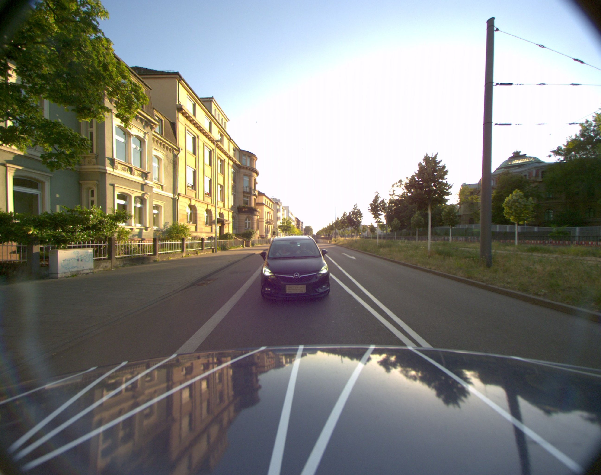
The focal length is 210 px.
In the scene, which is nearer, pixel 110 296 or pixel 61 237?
pixel 110 296

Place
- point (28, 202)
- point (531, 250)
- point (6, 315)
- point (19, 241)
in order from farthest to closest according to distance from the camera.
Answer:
point (531, 250) → point (28, 202) → point (19, 241) → point (6, 315)

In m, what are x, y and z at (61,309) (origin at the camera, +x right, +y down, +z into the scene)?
(-5.55, 1.61, 4.87)

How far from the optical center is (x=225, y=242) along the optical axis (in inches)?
983

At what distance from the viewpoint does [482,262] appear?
8213 millimetres

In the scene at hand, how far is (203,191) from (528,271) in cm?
2649

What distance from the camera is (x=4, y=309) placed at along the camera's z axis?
4765mm

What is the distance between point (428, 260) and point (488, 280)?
523cm

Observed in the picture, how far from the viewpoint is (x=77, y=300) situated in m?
5.50

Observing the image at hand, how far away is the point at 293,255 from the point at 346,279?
2207 mm

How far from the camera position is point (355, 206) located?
32290 mm

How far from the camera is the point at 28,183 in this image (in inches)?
414

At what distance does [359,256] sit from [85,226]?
14.9 m

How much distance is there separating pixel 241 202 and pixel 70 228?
29097 millimetres

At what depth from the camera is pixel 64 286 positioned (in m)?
6.75

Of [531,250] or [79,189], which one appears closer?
[79,189]

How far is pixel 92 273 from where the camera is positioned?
325 inches

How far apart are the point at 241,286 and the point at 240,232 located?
97.3 ft

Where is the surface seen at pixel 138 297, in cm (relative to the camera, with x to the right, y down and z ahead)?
(-464, 165, 601)

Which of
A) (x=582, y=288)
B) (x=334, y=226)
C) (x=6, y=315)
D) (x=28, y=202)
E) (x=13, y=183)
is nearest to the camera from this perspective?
(x=6, y=315)

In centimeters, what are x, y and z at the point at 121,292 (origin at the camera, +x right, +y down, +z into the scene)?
(-546, 160, 639)

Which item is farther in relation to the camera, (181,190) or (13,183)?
(181,190)

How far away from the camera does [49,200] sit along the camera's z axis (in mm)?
10103
